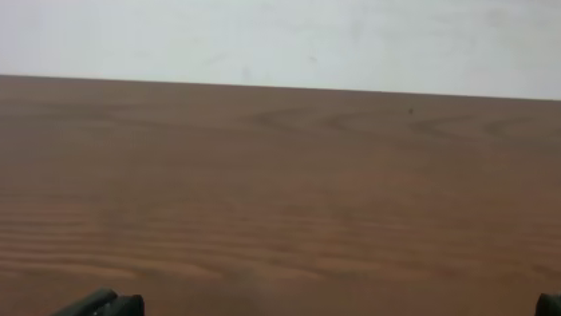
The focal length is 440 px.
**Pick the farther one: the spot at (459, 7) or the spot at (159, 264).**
the spot at (459, 7)

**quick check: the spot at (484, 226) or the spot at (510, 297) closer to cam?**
the spot at (510, 297)

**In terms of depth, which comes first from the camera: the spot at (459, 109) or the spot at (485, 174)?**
the spot at (485, 174)

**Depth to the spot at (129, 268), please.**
33 centimeters

